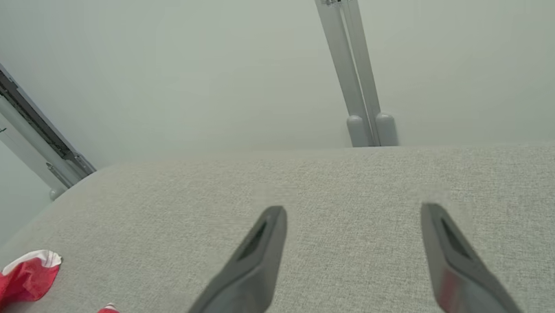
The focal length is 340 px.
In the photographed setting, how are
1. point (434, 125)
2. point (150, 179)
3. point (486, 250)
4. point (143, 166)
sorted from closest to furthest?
point (486, 250) < point (150, 179) < point (143, 166) < point (434, 125)

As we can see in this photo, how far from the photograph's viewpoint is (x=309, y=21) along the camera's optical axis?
0.673 m

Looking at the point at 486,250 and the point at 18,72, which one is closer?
the point at 486,250

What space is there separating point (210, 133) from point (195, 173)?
481 millimetres

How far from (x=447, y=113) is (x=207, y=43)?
540 mm

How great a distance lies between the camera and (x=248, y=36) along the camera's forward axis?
75.1cm

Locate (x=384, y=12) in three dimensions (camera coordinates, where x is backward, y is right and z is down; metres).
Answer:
(-0.596, 0.190, -0.253)

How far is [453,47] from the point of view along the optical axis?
1.877 ft

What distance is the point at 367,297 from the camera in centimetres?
24.1

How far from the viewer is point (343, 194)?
35.0cm

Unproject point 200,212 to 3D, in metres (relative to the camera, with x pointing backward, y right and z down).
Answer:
(-0.421, -0.089, 0.067)

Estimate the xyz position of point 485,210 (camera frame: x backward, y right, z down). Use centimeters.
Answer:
(-26.1, 17.7, 4.6)

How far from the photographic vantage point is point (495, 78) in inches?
22.35

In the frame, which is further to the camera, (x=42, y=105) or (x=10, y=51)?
(x=42, y=105)

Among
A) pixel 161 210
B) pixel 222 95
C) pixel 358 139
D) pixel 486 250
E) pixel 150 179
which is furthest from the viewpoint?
pixel 222 95

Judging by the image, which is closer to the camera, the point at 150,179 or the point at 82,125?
the point at 150,179

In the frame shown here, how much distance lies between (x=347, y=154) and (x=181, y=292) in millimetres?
245

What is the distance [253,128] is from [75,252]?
524mm

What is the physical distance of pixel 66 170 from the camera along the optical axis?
1.302 m

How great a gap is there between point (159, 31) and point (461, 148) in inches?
28.44

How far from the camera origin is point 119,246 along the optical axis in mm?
429

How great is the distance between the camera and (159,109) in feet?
3.320

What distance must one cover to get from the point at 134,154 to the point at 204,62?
1.639ft
